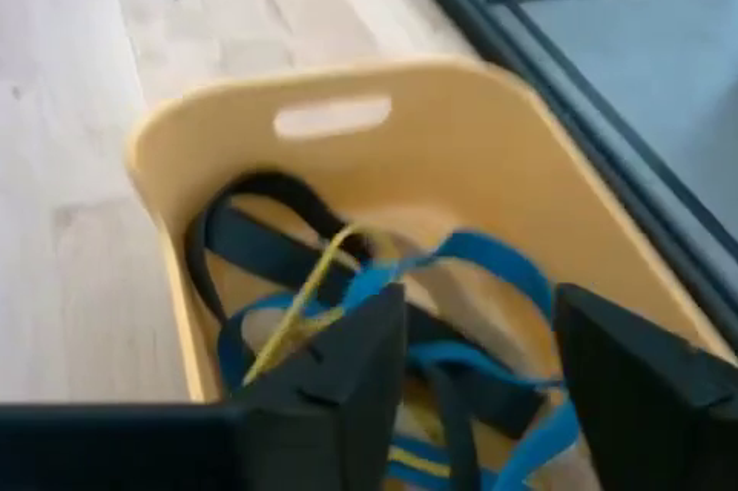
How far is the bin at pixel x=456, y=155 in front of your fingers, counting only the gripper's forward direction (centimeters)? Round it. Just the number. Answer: 12
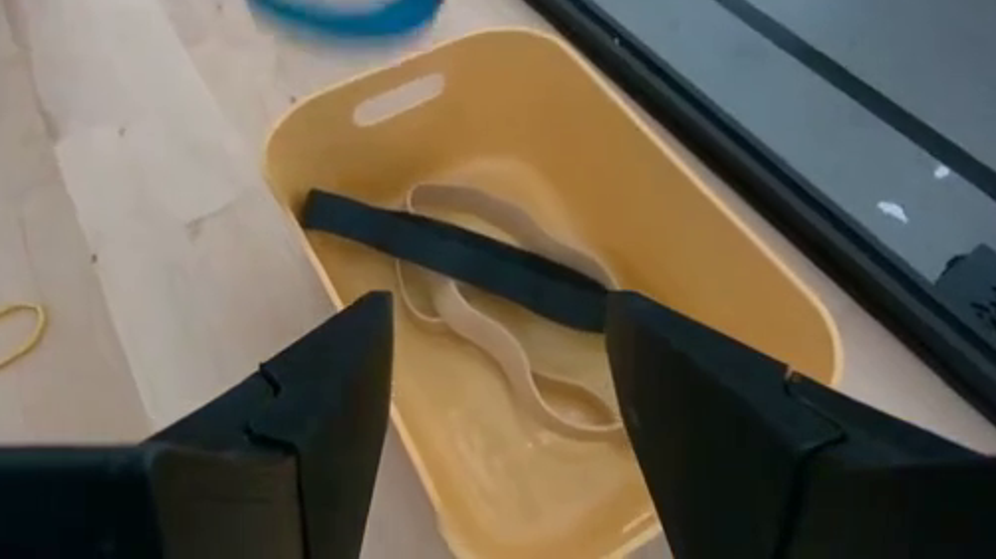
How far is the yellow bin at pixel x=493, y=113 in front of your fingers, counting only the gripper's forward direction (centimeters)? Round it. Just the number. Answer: 22
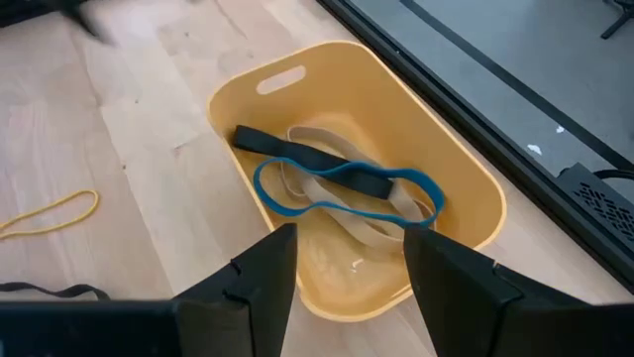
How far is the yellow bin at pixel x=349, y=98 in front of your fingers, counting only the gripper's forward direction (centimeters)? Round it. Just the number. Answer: 22
